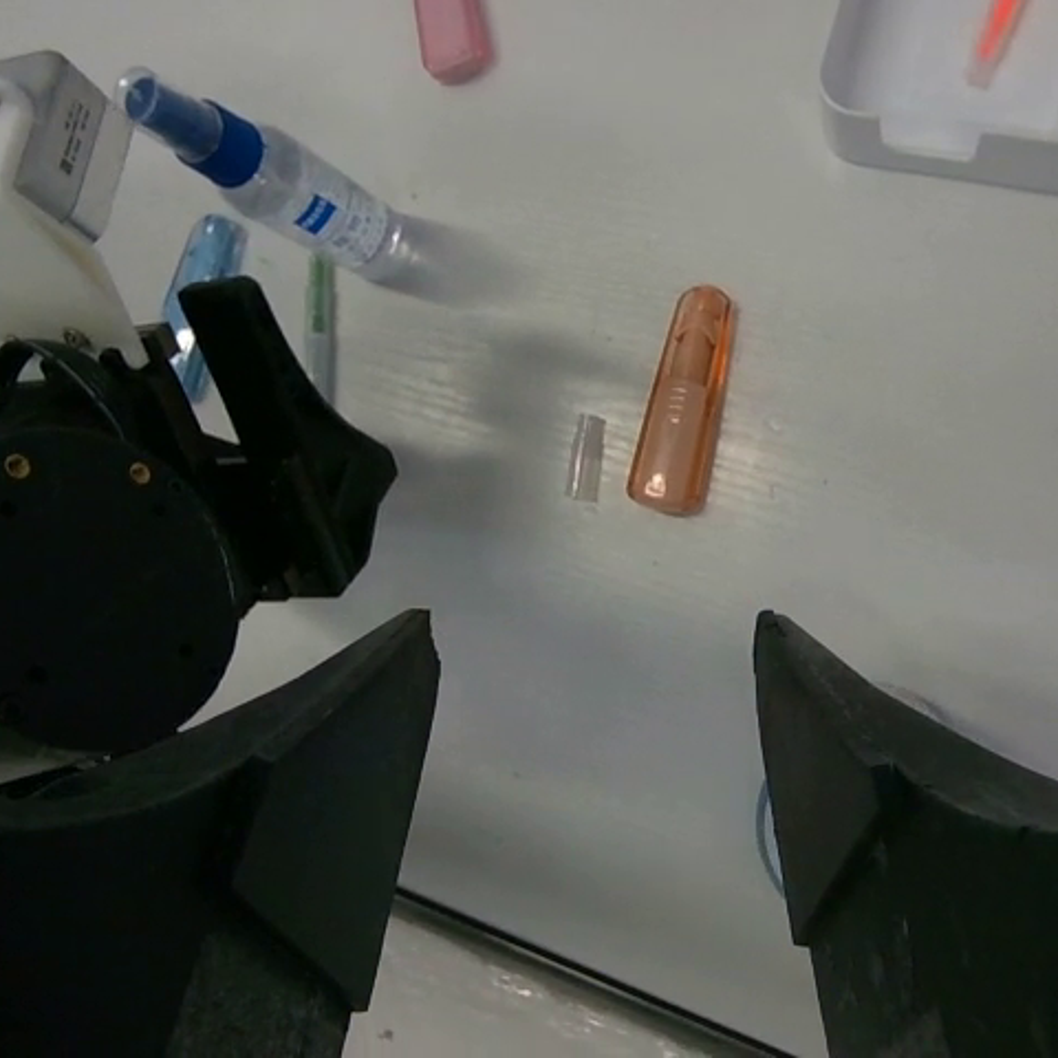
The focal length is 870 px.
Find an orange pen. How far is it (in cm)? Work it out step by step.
Position in the image: (673, 463)
Endpoints: (661, 509), (716, 289)
Size in pixels = √((716 - 661)² + (509 - 289)²) = 227 px
Real size ≈ 8.4 cm
Distance from the camera = focal length · real size / size in pixels = 870 · 8.4 / 227 = 32.2 cm
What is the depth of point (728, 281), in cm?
32.6
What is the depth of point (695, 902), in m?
0.320
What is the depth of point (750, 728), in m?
0.317
